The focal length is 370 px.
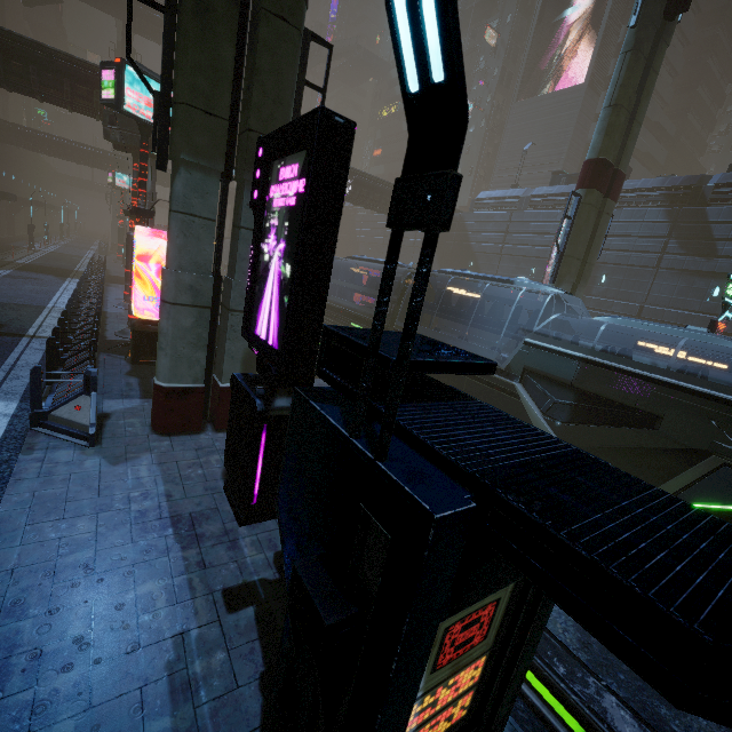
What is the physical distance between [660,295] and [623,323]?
17.5 meters

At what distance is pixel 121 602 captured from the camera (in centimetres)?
442

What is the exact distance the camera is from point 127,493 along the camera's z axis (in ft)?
20.4

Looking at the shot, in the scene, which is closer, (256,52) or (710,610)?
(710,610)

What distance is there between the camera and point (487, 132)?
49812mm

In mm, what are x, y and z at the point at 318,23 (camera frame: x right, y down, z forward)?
(-9054, -65340, 69812)

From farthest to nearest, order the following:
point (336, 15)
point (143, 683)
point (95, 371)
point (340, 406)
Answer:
1. point (336, 15)
2. point (95, 371)
3. point (143, 683)
4. point (340, 406)

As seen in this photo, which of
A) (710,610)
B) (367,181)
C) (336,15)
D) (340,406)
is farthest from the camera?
(336,15)

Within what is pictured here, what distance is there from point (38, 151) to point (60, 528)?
183 feet

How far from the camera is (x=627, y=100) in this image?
1345 cm

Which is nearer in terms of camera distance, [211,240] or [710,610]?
[710,610]

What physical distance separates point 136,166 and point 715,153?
86.7 meters

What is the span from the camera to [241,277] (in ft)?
26.3

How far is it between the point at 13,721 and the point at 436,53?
580 cm

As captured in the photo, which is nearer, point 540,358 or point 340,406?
point 340,406

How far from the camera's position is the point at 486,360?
9.66 ft

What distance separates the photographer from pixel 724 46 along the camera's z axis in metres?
45.1

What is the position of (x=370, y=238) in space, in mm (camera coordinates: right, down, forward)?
(536, -17063, 48969)

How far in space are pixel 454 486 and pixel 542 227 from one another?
33.0 metres

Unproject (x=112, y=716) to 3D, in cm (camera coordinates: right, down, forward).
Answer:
(-234, 324, 338)

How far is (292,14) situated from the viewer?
22.9 feet

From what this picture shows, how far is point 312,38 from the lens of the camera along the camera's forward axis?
25.0 feet

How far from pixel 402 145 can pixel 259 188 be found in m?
62.8
